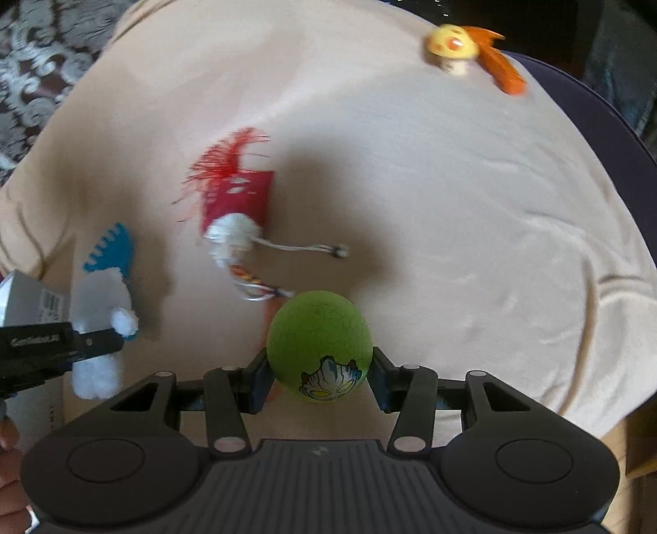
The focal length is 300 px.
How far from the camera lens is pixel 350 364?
0.345ft

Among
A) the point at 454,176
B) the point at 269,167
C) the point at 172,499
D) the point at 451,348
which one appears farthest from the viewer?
the point at 269,167

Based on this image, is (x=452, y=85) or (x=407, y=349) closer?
(x=407, y=349)

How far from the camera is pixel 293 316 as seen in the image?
109mm

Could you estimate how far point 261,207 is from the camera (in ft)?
0.966

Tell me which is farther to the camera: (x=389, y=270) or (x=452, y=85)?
(x=452, y=85)

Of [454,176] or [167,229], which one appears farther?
[167,229]

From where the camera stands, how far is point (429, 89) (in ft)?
1.032

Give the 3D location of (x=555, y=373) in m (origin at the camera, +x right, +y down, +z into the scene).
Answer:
(0.181, 0.077, 0.166)

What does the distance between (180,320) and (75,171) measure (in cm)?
34.6

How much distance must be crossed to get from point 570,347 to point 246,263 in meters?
0.301

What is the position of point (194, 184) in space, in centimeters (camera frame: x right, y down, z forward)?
(-16.2, -11.4, 35.5)

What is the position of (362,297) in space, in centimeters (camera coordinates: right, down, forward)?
(3.6, 2.0, 24.3)

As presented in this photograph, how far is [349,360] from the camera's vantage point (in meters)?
0.105

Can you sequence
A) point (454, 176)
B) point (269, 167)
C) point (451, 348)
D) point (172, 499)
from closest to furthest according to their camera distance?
point (172, 499) < point (451, 348) < point (454, 176) < point (269, 167)

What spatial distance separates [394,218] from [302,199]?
96 millimetres

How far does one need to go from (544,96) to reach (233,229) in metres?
0.418

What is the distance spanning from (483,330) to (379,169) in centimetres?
18.4

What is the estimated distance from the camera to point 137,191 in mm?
380

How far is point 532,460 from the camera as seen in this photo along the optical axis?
39 millimetres

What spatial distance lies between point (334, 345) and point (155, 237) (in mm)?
325

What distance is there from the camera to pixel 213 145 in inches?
14.98

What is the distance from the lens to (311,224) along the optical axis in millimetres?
284
